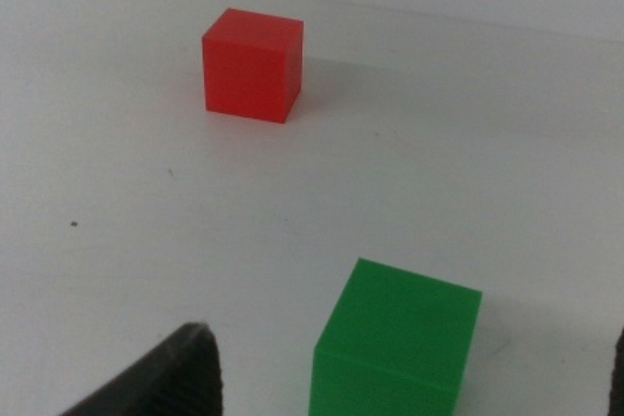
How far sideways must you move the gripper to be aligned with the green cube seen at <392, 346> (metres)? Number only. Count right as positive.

-0.004

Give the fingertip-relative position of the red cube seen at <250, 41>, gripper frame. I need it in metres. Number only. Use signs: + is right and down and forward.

(-0.091, -0.012, 0.323)

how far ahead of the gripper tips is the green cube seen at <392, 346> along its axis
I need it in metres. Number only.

0.101

